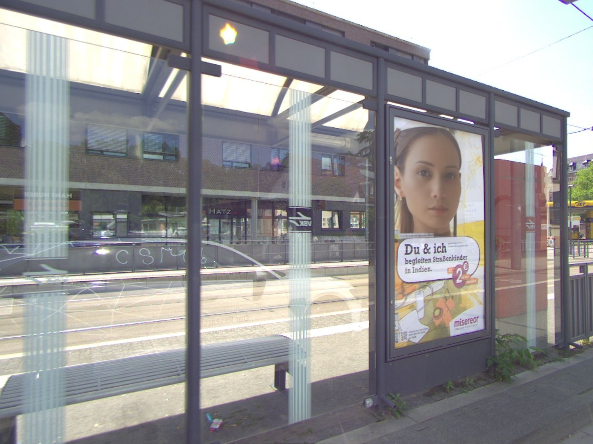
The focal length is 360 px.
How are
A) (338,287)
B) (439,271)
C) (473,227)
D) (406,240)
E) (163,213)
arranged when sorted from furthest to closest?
(163,213) → (338,287) → (473,227) → (439,271) → (406,240)

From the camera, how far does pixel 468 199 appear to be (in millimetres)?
3293

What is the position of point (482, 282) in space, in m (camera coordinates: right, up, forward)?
(1.71, -0.54, 3.37)

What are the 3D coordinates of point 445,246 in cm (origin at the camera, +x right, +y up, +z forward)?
(127, -21, 313)

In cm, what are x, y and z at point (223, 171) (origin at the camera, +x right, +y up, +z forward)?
(-473, 316, 2358)

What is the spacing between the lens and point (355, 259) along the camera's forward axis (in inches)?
589

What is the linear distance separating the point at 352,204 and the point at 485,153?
25.5 metres

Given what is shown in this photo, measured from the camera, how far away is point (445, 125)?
3097 millimetres

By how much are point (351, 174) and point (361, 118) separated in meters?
26.4

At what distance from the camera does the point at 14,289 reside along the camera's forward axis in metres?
8.70

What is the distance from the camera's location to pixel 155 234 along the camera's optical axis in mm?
23470

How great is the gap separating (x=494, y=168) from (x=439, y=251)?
120 centimetres

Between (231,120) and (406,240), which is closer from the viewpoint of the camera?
(406,240)

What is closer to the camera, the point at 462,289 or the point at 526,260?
the point at 462,289

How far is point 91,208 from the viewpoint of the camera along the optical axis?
20.1m

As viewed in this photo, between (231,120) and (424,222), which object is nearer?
(424,222)

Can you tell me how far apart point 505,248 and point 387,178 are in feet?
5.95

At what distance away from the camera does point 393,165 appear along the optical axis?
2.83 metres

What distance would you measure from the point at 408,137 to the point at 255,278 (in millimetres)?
9422

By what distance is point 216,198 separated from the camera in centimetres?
2540

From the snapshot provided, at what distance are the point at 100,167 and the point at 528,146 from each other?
69.1ft

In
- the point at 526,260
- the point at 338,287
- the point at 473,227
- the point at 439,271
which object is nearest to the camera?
the point at 439,271

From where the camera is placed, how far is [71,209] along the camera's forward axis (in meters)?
32.9
